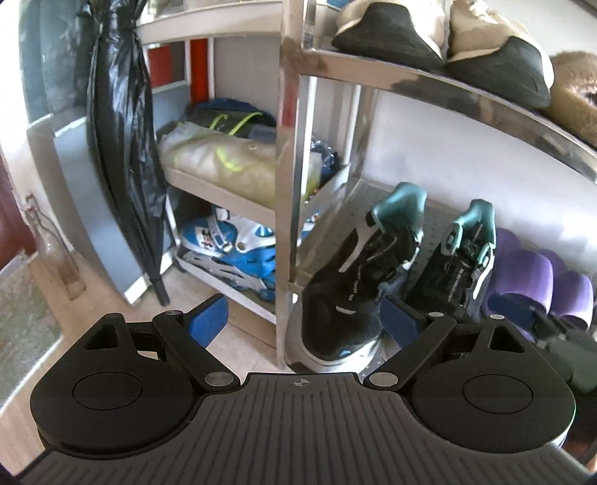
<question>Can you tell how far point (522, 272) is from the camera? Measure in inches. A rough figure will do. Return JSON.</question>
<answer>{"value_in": 12}</answer>
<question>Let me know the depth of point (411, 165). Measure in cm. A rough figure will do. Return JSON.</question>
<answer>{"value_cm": 52}</answer>
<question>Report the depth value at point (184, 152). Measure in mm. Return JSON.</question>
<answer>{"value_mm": 454}</answer>
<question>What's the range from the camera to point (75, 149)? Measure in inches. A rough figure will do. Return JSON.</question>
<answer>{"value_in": 14}</answer>
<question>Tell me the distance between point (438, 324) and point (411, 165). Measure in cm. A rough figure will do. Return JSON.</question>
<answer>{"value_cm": 50}</answer>
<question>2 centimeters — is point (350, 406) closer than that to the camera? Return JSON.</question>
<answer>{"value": false}</answer>
